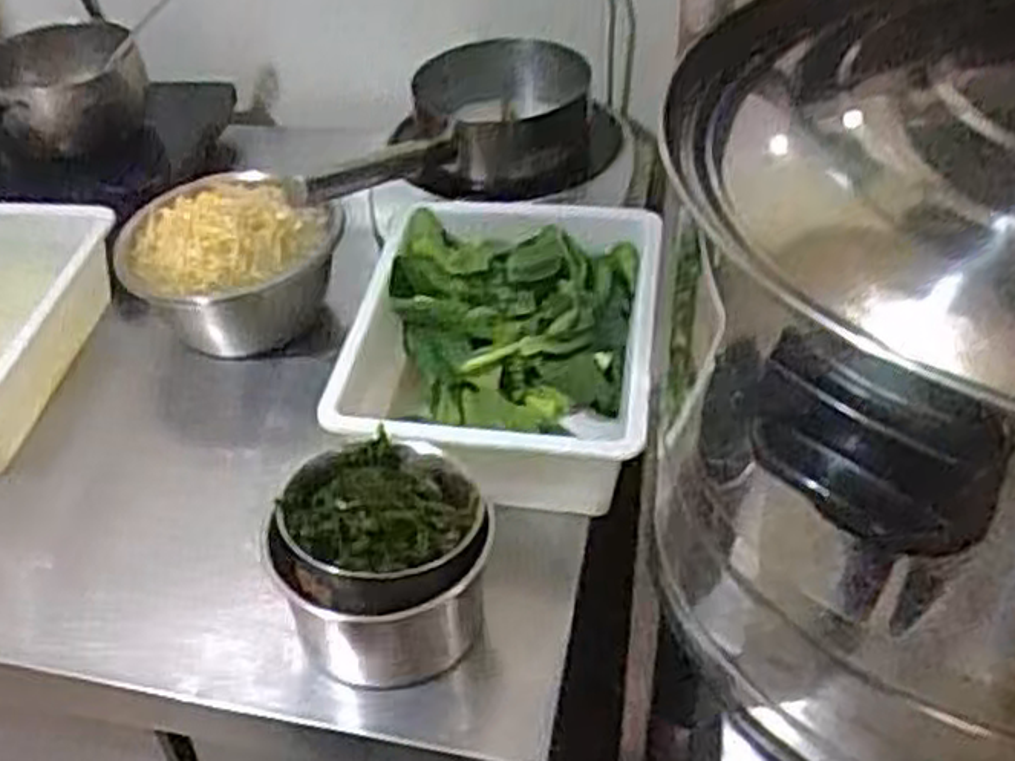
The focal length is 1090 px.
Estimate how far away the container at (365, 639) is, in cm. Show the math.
Edges: (264, 549), (491, 549)
Physical size ≈ 15.9 cm
Apparent size = 491 − 264 = 227 px
Distance = focal length × physical size / apparent size = 1090 × 15.9 / 227 = 76.3 cm
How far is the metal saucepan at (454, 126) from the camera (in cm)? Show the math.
Edges: (290, 179), (591, 173)
Physical size ≈ 31.0 cm
Apparent size = √((591 − 290)² + (179 − 173)²) = 301 px
Distance = focal length × physical size / apparent size = 1090 × 31.0 / 301 = 112.3 cm
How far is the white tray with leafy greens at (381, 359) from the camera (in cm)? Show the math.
Edges: (316, 406), (650, 406)
Physical size ≈ 28.6 cm
Apparent size = 650 − 316 = 334 px
Distance = focal length × physical size / apparent size = 1090 × 28.6 / 334 = 93.3 cm
